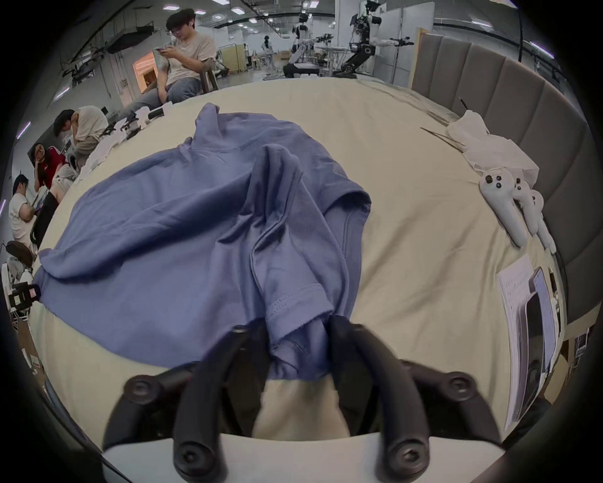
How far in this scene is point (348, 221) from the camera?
14.1 centimetres

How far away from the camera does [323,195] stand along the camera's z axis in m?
0.149

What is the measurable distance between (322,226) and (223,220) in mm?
87

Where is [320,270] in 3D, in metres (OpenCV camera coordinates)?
(0.013, 0.019, 0.117)

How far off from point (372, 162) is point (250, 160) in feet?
0.482

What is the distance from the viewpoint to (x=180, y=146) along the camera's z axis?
221 millimetres

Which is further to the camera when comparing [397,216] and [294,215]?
[397,216]

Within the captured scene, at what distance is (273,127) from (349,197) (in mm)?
153

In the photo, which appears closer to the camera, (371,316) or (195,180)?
(371,316)

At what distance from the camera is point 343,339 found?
0.082 metres

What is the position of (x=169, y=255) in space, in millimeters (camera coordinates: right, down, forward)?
(-118, 12, 131)

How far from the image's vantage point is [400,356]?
0.093 m

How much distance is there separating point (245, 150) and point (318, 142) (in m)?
0.092

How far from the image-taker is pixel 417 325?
10.3 centimetres

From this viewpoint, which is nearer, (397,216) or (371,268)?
(371,268)

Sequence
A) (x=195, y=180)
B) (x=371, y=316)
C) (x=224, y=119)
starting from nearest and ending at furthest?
(x=371, y=316)
(x=195, y=180)
(x=224, y=119)

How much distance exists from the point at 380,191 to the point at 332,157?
0.072 m

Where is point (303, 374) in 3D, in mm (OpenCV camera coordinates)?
(1, 83, 91)

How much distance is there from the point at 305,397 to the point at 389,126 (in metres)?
0.390

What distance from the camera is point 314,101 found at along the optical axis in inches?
12.89

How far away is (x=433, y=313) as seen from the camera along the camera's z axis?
0.348ft

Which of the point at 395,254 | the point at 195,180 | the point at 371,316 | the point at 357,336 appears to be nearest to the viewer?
the point at 357,336

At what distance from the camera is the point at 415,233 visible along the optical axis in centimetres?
14.3
